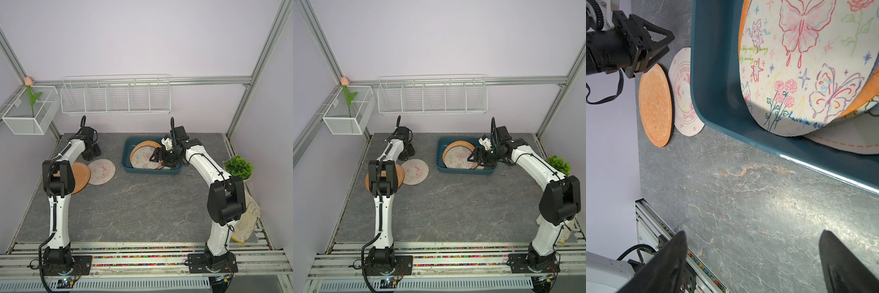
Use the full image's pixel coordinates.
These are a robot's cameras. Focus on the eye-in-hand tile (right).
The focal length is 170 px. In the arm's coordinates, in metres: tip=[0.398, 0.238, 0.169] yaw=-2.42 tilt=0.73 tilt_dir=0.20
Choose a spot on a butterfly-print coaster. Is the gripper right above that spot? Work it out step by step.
Butterfly-print coaster: pixel (806, 59)
Going straight down, the gripper lands at: (828, 175)
Error right in the image ≈ -0.020 m
Error up in the image ≈ 0.123 m
Image right, in the arm's axes = (cos(yaw), sin(yaw)) = (cos(-2.42), sin(-2.42)) = (-0.751, -0.661)
Image up, in the arm's axes = (-sin(yaw), cos(yaw)) = (0.661, -0.751)
Move = error right · image right + error up · image up = -0.020 · (-0.751, -0.661) + 0.123 · (0.661, -0.751) = (0.096, -0.079) m
New position = tip + move = (0.398, 0.238) + (0.096, -0.079) = (0.494, 0.159) m
Distance to move = √(0.096² + (-0.079)²) = 0.124 m
Lined up (within 0.02 m)? 0.124 ≥ 0.02, so no
